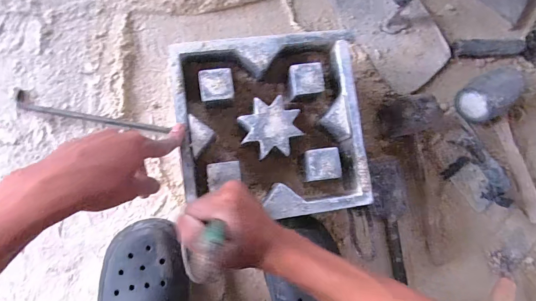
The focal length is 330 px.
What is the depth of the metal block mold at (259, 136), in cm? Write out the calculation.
Endpoints: (180, 152), (363, 131)
True size ~ 24.5 cm
Size in pixels = sqrt((363 - 180)**2 + (152 - 131)**2) = 184 px
Depth = focal length * true size / size in pixels = 330 * 24.5 / 184 = 43.9 cm
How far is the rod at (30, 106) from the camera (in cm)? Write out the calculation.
Endpoints: (15, 94), (166, 133)
True size ~ 23.6 cm
Size in pixels = sqrt((166 - 15)**2 + (133 - 94)**2) = 156 px
Depth = focal length * true size / size in pixels = 330 * 23.6 / 156 = 49.9 cm
